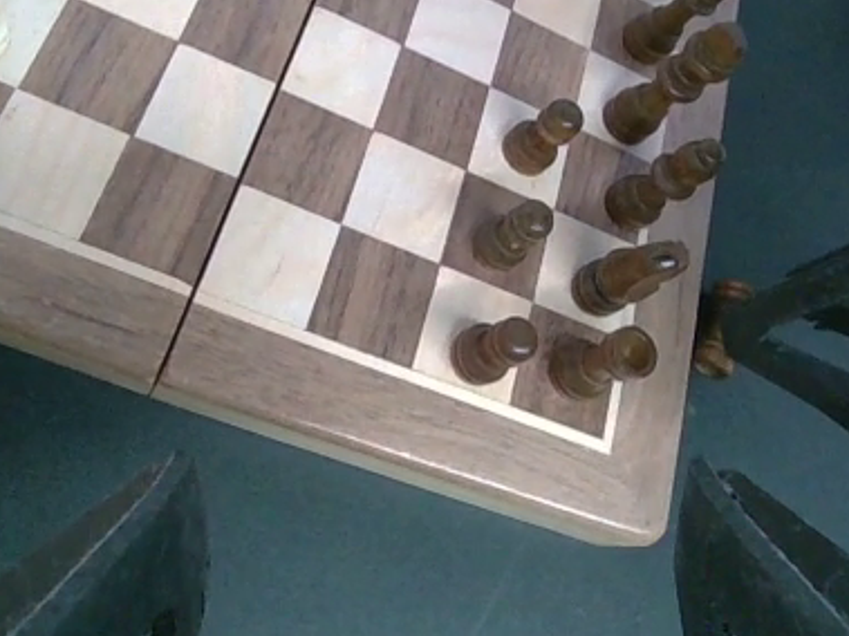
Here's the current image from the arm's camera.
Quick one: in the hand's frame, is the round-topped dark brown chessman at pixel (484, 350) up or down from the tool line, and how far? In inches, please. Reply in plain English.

The gripper's vertical error to the round-topped dark brown chessman at pixel (484, 350), expressed in its own frame, is 2.2 inches down.

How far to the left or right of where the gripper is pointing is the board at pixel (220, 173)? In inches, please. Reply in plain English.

Compared with the fingertips, the board at pixel (220, 173) sits off to the side by 2.3 inches to the left.

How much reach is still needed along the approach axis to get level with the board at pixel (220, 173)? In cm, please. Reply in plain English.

In the pointing direction, the distance still to close between the jaws and the board at pixel (220, 173) is 13.7 centimetres.

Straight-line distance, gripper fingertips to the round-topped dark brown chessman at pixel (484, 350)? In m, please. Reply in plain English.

The Euclidean distance from the gripper fingertips to the round-topped dark brown chessman at pixel (484, 350) is 0.127 metres.

